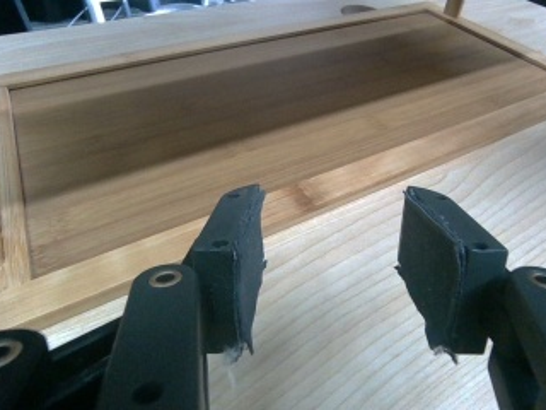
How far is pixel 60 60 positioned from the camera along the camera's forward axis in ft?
1.098

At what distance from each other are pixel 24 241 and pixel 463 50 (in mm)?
394

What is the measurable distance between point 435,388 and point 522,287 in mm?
104

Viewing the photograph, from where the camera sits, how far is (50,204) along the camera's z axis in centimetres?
21.0

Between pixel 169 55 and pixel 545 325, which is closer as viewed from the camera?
pixel 545 325

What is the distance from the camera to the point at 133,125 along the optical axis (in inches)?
10.28

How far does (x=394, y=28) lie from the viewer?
39.1 cm

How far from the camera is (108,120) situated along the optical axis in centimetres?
26.5

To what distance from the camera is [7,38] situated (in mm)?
364

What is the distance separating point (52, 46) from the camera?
13.93 inches

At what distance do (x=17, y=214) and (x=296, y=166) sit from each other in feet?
0.502

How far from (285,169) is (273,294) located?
0.280 ft

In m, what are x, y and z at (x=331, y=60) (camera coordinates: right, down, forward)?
(0.054, -0.131, 0.334)

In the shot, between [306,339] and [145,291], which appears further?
[306,339]

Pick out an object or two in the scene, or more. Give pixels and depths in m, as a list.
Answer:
- bare bottom shelf (236, 111): 0.274 m

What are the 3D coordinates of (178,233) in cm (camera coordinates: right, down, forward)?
(-4.7, 1.4, 19.1)

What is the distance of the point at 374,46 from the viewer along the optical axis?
357mm

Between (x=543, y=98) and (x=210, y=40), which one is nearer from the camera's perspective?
(x=543, y=98)
